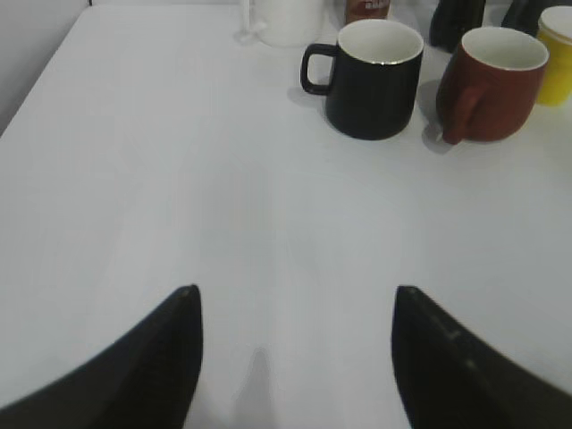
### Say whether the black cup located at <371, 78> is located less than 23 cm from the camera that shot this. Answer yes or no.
No

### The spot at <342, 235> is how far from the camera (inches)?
14

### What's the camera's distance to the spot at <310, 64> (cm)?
54

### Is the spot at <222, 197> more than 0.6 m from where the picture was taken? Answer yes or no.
No

